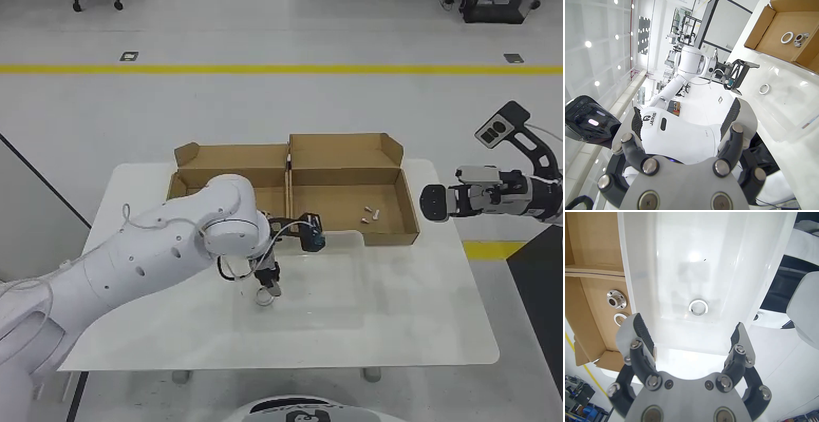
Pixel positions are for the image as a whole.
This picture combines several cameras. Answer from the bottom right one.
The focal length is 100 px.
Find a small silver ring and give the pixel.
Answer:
(698,306)

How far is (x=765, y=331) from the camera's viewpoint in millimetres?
1011

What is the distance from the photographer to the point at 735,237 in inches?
6.87

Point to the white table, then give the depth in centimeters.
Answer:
(686, 363), 37.6 centimeters

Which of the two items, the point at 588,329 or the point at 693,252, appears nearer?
the point at 693,252

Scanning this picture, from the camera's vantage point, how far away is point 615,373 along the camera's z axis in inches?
18.05

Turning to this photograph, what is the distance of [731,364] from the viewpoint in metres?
0.075

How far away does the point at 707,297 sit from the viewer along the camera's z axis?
0.237m

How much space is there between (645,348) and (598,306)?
1.030ft

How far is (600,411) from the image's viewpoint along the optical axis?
337.0 centimetres

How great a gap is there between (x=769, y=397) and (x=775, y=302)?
0.725 m

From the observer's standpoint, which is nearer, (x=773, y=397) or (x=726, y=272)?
(x=726, y=272)

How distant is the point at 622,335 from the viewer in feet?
0.263

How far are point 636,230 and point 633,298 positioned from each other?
100mm

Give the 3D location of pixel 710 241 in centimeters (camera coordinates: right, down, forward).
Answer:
(4.3, -15.2, 18.1)

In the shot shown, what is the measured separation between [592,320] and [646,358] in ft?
1.184

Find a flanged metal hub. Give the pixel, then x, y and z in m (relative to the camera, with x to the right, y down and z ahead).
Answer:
(615, 298), at (-0.187, -0.051, 0.237)

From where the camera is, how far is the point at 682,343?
21.8 centimetres

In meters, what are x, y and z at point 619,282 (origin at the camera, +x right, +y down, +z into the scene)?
(-0.174, -0.091, 0.232)
